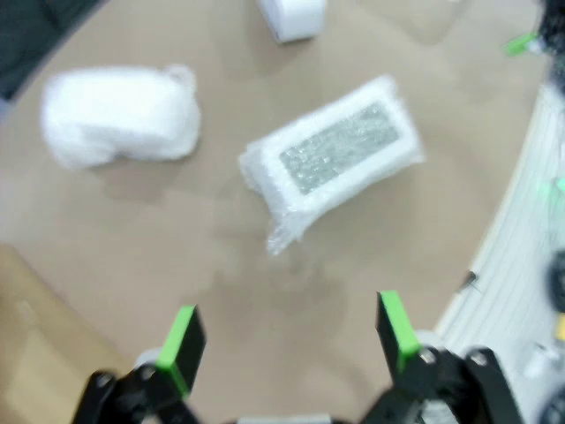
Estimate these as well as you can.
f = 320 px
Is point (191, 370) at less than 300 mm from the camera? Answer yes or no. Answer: yes
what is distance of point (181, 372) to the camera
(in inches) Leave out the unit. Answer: 4.2
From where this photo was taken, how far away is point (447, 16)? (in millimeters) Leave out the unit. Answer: 365
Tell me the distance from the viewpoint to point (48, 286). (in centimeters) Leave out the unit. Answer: 28.2
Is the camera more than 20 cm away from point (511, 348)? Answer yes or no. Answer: yes
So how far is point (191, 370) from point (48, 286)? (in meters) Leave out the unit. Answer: 0.279
